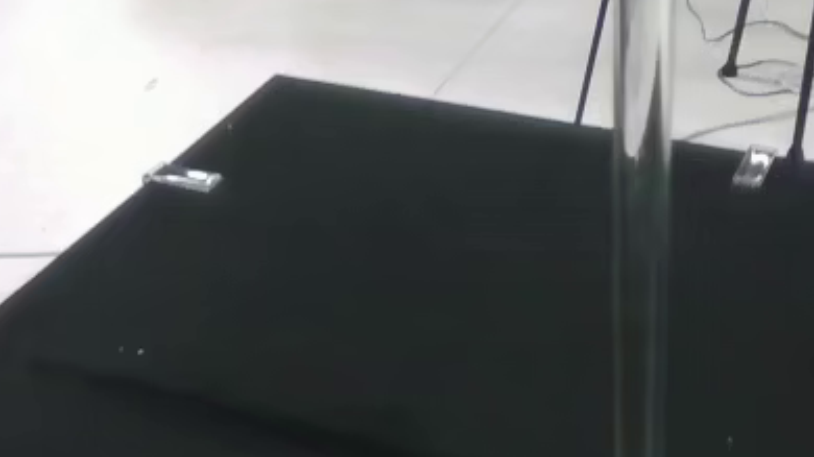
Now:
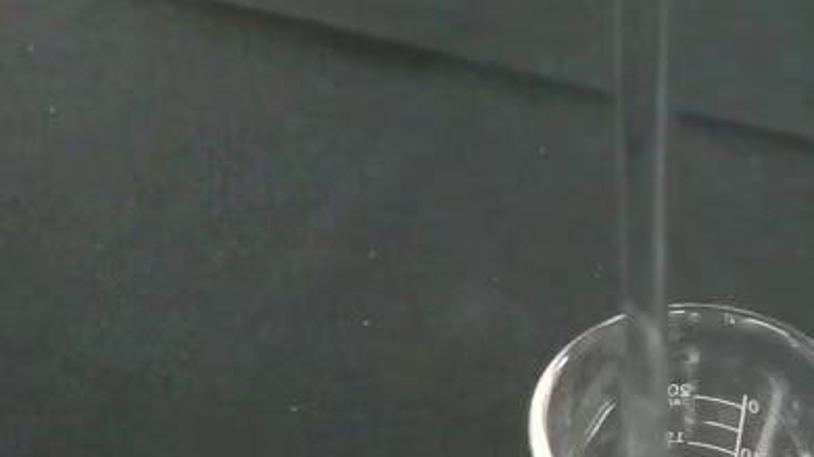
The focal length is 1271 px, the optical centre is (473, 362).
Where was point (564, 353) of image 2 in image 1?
out of view
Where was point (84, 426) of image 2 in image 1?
out of view
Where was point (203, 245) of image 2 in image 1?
out of view
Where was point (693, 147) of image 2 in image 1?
out of view
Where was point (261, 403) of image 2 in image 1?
out of view
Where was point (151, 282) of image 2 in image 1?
out of view
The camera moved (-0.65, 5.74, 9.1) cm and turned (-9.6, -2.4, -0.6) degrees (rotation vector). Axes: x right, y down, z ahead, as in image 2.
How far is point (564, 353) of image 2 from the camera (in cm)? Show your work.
Same point in image 1: out of view, so can't triangulate
Estimated depth ≈ 26.3 cm
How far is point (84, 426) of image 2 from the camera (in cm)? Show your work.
Same point in image 1: out of view, so can't triangulate
Estimated depth ≈ 38.1 cm
